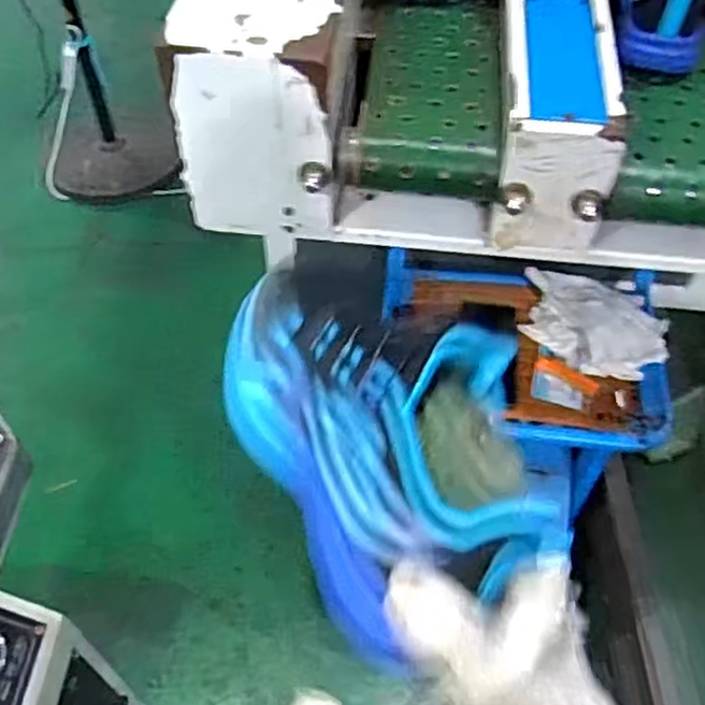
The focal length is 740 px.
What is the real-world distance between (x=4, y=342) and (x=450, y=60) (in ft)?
4.847

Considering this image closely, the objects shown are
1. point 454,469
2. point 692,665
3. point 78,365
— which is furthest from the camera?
point 78,365

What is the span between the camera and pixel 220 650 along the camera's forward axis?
4.244ft

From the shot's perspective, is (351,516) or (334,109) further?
(334,109)

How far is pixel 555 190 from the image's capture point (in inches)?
27.21

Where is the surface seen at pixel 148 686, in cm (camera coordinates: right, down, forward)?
(-35.3, 57.8, 127.5)

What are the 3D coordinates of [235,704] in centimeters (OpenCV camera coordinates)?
(-19.8, 59.8, 125.2)

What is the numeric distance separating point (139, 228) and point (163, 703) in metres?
1.250

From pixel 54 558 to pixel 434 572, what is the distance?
131.7cm

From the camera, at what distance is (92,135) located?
2.057 metres

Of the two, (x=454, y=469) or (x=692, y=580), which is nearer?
(x=454, y=469)

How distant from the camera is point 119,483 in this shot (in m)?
1.511

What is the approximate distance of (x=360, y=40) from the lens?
0.806 meters

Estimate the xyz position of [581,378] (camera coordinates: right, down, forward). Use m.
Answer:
(0.290, 0.033, 0.932)

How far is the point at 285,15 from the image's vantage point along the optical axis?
2.143 feet

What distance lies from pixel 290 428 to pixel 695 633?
104.7 centimetres

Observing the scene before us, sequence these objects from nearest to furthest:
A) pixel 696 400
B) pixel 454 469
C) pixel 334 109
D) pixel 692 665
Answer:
pixel 454 469, pixel 334 109, pixel 692 665, pixel 696 400

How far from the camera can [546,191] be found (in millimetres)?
694

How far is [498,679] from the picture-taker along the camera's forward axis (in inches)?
12.99

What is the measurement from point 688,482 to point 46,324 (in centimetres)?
154.2

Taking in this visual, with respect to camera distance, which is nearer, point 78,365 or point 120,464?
point 120,464

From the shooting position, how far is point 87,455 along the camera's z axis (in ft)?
5.144

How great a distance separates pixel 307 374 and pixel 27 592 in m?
1.249
